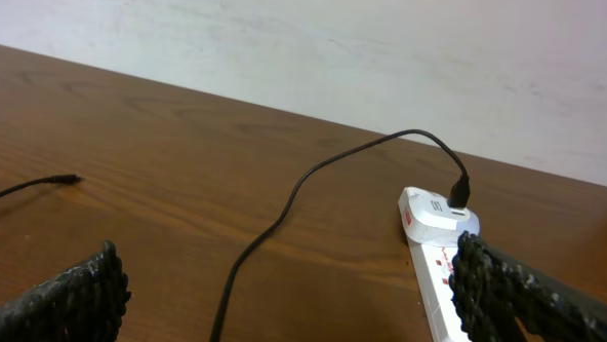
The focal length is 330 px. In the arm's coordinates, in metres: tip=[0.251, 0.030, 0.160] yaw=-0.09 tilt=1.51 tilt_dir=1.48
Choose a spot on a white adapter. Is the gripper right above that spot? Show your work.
White adapter: pixel (434, 223)
Where the gripper would land: below the image
Gap right in the image ≈ 0.163 m
Gap up in the image ≈ 0.184 m
Image right, in the arm's axes = (cos(yaw), sin(yaw)) = (cos(-0.09), sin(-0.09)) = (0.996, -0.090)
Image up, in the arm's axes = (-sin(yaw), cos(yaw)) = (0.090, 0.996)
Move = gap right * image right + gap up * image up = 0.163 * (0.996, -0.090) + 0.184 * (0.090, 0.996) = (0.179, 0.169) m
Goal = tip + move = (0.251, 0.030) + (0.179, 0.169) = (0.430, 0.199) m
Distance to move = sqrt(0.179^2 + 0.169^2) = 0.246 m
Lined up (within 0.02 m)? 0.246 >= 0.02, so no
